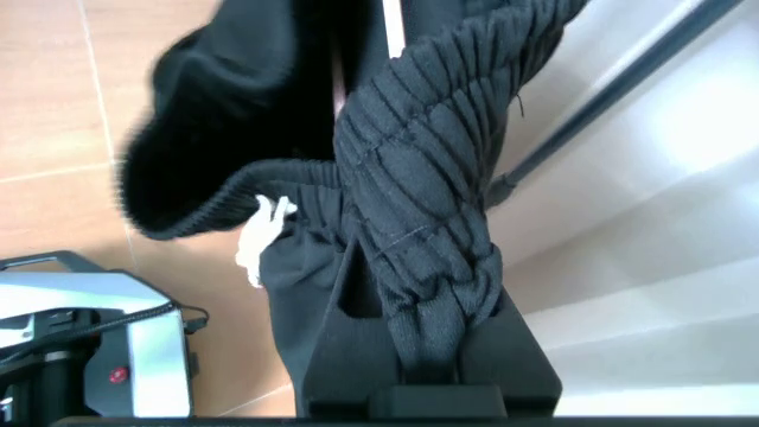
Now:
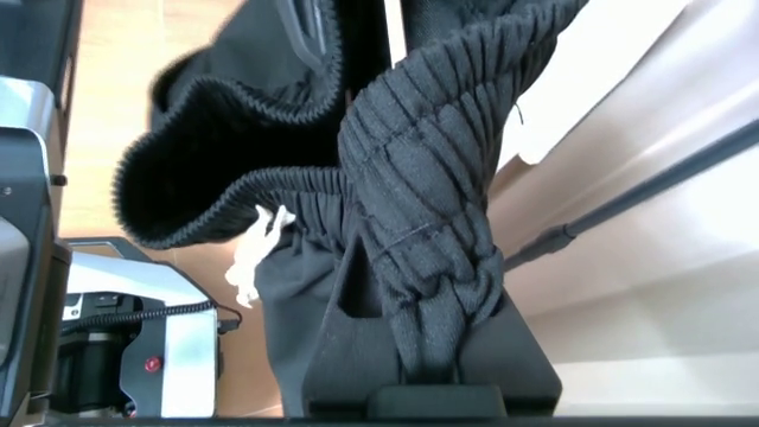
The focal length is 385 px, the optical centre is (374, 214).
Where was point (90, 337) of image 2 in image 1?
[47, 357]
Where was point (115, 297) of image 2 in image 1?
[69, 312]
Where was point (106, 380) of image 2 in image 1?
[70, 398]
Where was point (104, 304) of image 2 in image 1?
[58, 321]
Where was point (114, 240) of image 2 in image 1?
[60, 254]
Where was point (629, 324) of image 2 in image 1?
[591, 265]
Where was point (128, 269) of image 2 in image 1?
[79, 283]
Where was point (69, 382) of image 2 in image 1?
[29, 407]
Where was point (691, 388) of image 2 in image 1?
[653, 317]
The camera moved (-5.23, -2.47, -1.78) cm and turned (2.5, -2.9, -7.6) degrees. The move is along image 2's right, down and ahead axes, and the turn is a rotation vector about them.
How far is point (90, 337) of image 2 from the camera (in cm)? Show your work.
Match in image 1: (47, 357)
Lens distortion: small
Corrected for the turn = (47, 357) rotated by (-2.5, 2.9, 7.6) degrees = (58, 328)
Parallax in x = 58 - 90 = -32 px
Pixels from centre = 58 - 374 = -316 px
Depth = (focal length * move right - pixels from centre * move ahead) / parallax = (385 * (-5.23) - (-316) * (-1.78)) / (-32) = (-2013.55 - 562.48) / (-32) = -2576.03 / (-32) = 80.5 cm
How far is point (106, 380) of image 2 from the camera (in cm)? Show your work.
Match in image 1: (70, 398)
Lens distortion: small
Corrected for the turn = (70, 398) rotated by (-2.5, 2.9, 7.6) degrees = (73, 371)
Parallax in x = 73 - 106 = -33 px
Pixels from centre = 73 - 374 = -301 px
Depth = (focal length * move right - pixels from centre * move ahead) / parallax = (385 * (-5.23) - (-301) * (-1.78)) / (-33) = (-2013.55 - 535.78) / (-33) = -2549.33 / (-33) = 77.3 cm
